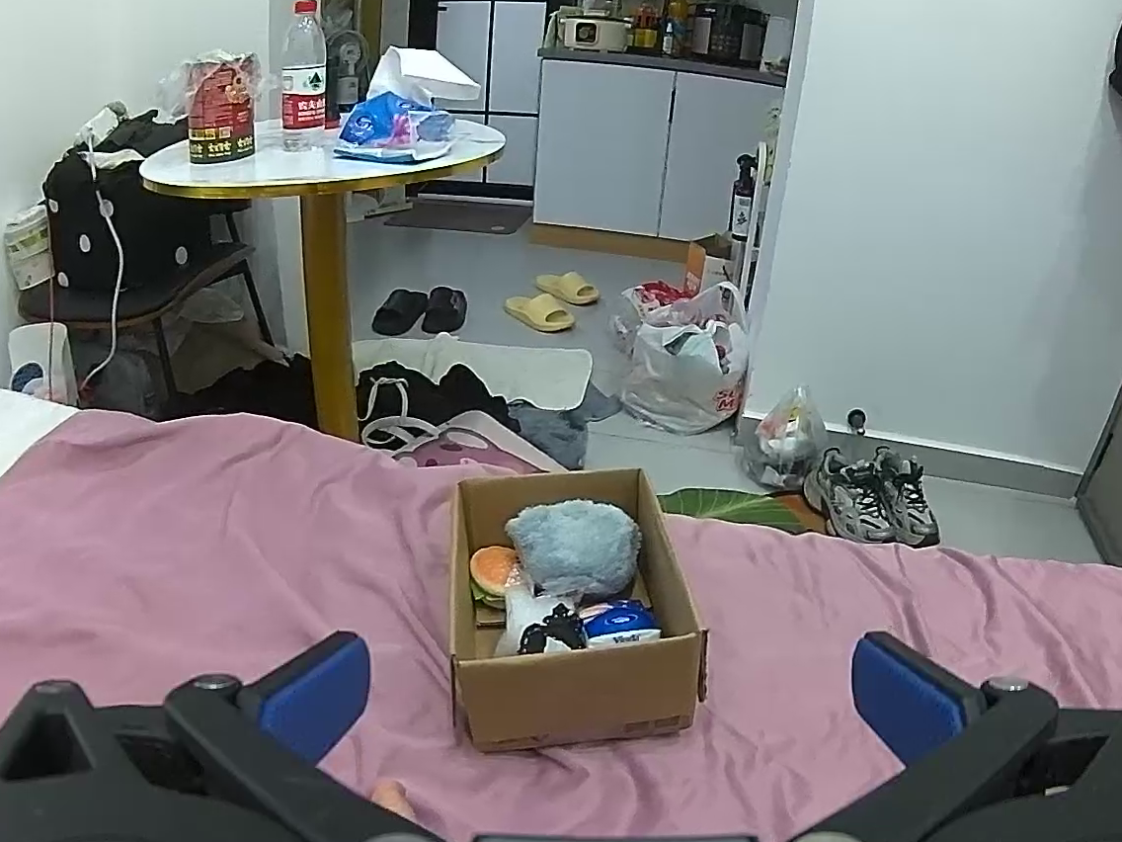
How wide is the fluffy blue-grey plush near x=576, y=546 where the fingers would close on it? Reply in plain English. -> Looks like 9.6 centimeters.
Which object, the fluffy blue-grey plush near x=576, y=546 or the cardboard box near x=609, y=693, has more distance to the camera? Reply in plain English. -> It would be the fluffy blue-grey plush.
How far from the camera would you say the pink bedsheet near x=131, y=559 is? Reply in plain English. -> Depth: 56.7 centimeters.
